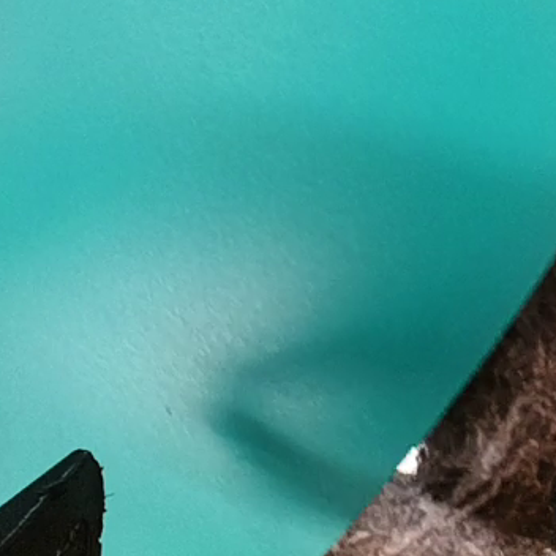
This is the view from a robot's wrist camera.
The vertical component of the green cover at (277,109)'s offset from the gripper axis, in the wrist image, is sixty-two millimetres up.
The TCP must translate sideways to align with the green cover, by ten millimetres left.
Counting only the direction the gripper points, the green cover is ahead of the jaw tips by forty millimetres.
